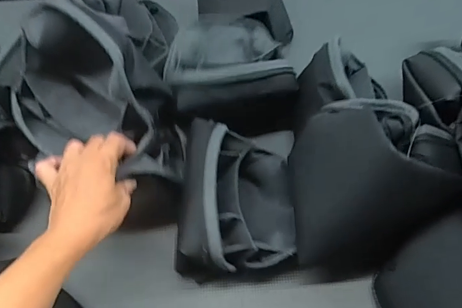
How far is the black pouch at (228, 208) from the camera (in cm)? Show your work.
Opposite edges: (218, 122), (218, 277)
Real span ≈ 17.4 cm
Span in pixels = 277 - 122 = 155 px
Focal length ≈ 380 px
Depth = focal length × real span / span in pixels = 380 × 17.4 / 155 = 42.7 cm
